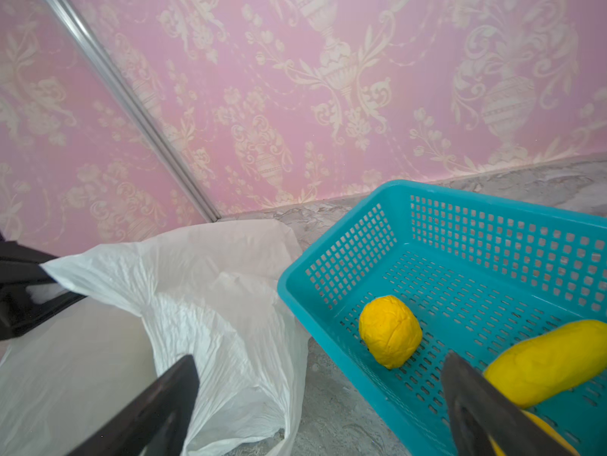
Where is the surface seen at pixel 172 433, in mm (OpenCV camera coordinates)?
(-41, 61, 85)

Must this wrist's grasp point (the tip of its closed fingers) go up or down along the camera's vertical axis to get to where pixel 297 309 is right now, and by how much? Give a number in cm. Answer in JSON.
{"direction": "down", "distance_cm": 4.2}

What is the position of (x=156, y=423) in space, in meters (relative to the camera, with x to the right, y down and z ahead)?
(-0.042, 0.052, 0.076)

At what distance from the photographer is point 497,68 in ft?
1.346

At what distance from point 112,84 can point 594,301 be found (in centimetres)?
103.5

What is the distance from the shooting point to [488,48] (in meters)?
0.399

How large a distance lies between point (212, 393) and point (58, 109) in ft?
2.492

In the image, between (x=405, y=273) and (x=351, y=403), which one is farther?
(x=405, y=273)

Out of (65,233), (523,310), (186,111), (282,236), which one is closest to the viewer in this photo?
(523,310)

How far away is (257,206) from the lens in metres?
0.856

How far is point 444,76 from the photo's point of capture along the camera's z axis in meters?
0.445

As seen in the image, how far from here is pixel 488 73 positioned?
0.418 meters

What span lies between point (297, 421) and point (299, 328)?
11.3 cm

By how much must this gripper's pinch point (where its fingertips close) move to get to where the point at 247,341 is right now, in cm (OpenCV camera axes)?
(-5.7, 5.4, 15.6)

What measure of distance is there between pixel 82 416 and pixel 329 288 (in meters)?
0.351

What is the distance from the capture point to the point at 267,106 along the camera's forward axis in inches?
24.27

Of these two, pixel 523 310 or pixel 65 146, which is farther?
pixel 65 146

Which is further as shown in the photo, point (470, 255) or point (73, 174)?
point (73, 174)

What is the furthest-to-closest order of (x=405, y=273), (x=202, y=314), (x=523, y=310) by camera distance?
1. (x=405, y=273)
2. (x=523, y=310)
3. (x=202, y=314)

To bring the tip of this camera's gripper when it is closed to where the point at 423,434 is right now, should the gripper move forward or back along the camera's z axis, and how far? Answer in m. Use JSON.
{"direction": "forward", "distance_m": 0.084}

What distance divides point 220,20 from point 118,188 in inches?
19.26

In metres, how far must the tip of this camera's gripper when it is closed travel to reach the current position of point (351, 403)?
0.266

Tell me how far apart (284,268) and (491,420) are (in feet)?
1.152

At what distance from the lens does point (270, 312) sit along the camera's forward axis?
314mm

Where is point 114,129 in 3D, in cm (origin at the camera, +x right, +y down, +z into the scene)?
(-51.7, -25.3, 72.9)

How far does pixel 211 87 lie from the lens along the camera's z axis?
25.31 inches

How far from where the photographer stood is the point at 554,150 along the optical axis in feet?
1.479
